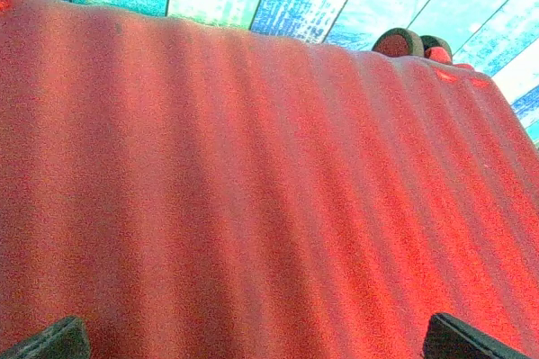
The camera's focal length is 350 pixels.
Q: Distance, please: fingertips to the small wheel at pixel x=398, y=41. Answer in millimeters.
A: ~294 mm
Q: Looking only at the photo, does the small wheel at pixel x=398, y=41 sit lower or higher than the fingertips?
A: higher
